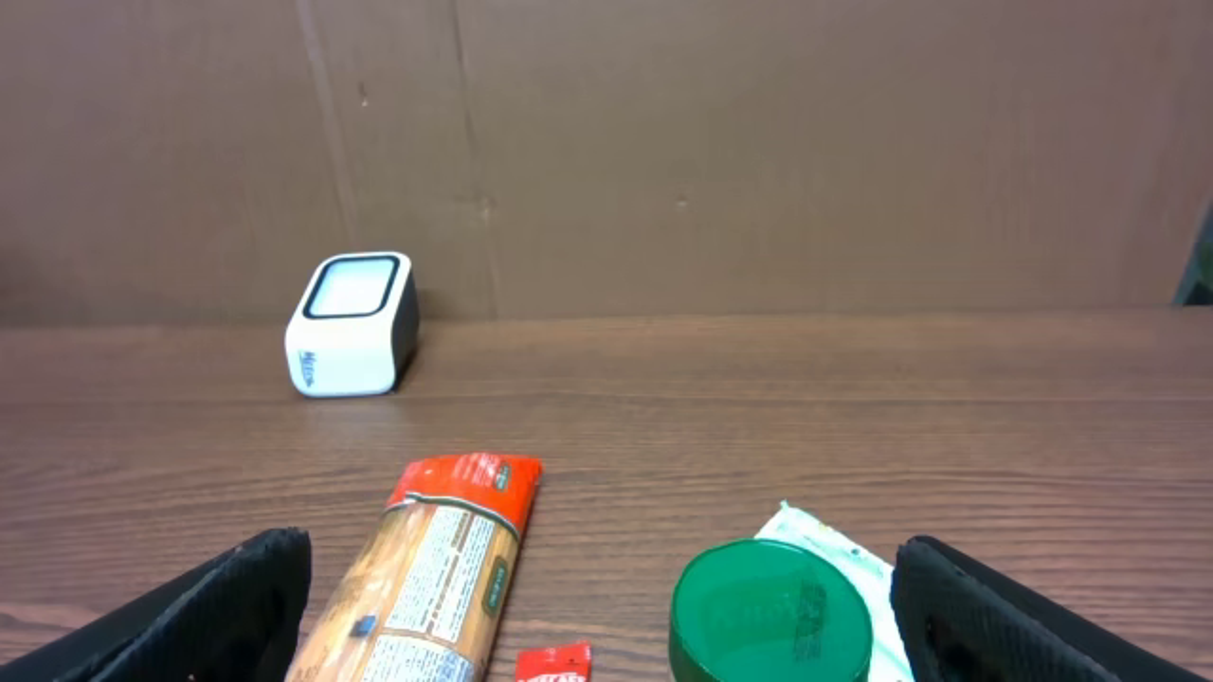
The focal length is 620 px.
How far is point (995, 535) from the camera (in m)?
0.335
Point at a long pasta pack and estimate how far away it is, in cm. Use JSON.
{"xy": [406, 628], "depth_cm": 26.1}
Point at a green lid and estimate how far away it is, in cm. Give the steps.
Location: (768, 612)
Endpoints: (671, 610), (867, 610)
Size in the image = 867 - 671 = 196 px
Real size ≈ 6.2 cm
Distance = focal length * real size / size in the image = 620 * 6.2 / 196 = 19.6 cm
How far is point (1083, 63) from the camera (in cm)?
51.0
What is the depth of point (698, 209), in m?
0.591
